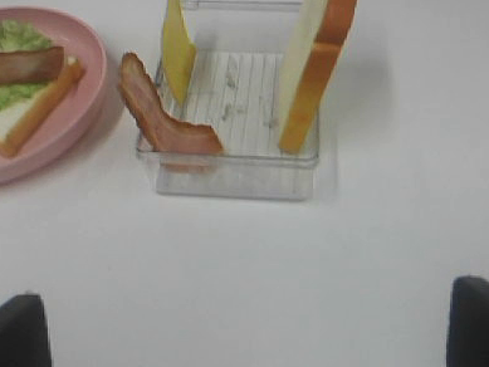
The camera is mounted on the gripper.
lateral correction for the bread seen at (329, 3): right
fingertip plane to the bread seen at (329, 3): 0.325 m
